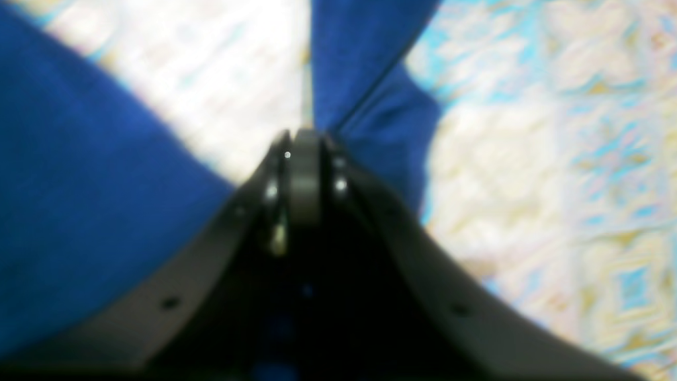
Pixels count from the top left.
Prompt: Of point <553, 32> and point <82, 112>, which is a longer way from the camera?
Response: point <553, 32>

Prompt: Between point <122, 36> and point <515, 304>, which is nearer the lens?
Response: point <122, 36>

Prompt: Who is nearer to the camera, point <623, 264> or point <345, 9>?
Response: point <345, 9>

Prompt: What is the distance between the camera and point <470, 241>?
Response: 0.241 m

